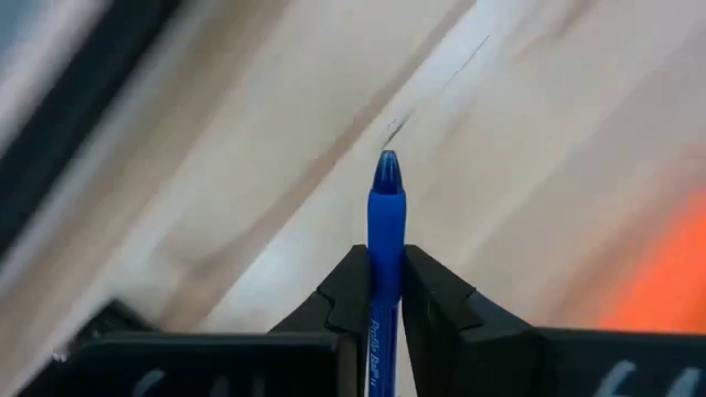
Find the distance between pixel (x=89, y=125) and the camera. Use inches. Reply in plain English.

Somewhere near 6.3 inches.

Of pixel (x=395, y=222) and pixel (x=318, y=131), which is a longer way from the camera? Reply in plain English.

Pixel (x=318, y=131) is further away.

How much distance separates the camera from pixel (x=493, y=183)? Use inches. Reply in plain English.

Roughly 7.2 inches.

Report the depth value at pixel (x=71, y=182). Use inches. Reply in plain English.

Depth: 6.6 inches.

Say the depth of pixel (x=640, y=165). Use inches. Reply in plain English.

Approximately 7.3 inches.

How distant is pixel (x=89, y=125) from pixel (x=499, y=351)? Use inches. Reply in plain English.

~7.3 inches

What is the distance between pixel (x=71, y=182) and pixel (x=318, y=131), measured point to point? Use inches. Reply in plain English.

I get 4.7 inches.

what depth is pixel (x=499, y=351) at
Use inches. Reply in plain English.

It's 1.8 inches away.

